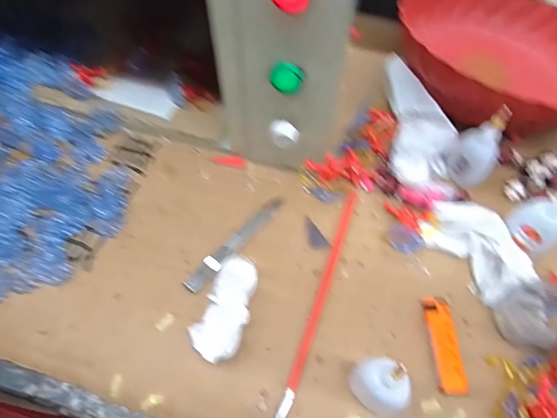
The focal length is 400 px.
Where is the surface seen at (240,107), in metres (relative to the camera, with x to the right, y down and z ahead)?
(-0.038, -0.101, 0.401)

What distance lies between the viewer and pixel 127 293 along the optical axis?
0.39 m

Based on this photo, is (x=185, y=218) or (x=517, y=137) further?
(x=517, y=137)

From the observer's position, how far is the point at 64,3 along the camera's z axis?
25.07 inches

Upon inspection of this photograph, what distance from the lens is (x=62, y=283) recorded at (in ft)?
1.30

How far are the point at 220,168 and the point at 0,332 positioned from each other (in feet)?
0.88

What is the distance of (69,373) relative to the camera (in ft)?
1.19

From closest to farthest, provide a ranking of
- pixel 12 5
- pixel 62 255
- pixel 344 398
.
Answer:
pixel 344 398 → pixel 62 255 → pixel 12 5

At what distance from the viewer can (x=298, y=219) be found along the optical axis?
43.2 centimetres

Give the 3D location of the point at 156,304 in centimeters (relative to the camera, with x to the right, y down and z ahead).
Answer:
(-11.6, 9.1, 38.4)

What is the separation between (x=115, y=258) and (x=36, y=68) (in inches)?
11.26

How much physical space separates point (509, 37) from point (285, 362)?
497mm

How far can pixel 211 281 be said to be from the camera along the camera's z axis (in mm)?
389

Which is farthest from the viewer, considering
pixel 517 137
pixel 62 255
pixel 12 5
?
pixel 12 5

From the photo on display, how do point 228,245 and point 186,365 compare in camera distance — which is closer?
point 186,365

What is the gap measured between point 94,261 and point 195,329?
137 mm

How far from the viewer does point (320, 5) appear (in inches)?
11.46

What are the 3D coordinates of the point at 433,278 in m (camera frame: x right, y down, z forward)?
(0.153, 0.069, 0.398)

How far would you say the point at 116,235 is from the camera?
1.373 ft

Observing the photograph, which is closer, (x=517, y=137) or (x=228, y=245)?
(x=228, y=245)

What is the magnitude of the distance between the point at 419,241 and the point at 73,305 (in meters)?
0.35

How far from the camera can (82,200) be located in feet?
1.40

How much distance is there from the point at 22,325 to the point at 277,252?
25.4 cm
